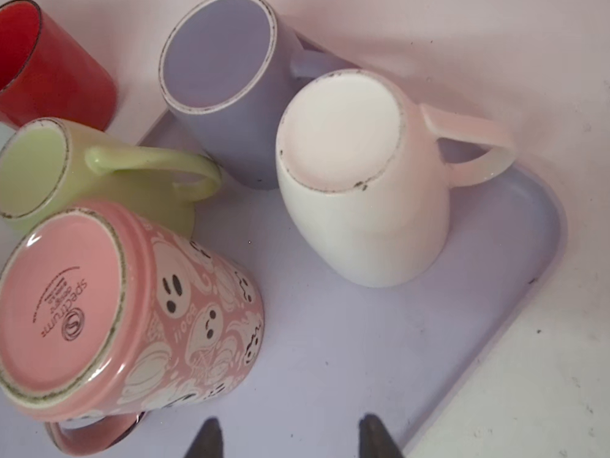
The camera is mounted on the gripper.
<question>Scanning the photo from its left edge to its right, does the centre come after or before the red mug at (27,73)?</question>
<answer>after</answer>
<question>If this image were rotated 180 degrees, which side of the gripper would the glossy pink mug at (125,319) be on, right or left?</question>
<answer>right</answer>
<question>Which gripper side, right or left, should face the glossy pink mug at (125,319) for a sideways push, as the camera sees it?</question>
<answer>left</answer>
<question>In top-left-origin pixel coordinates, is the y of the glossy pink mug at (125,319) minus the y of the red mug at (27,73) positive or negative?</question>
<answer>positive</answer>
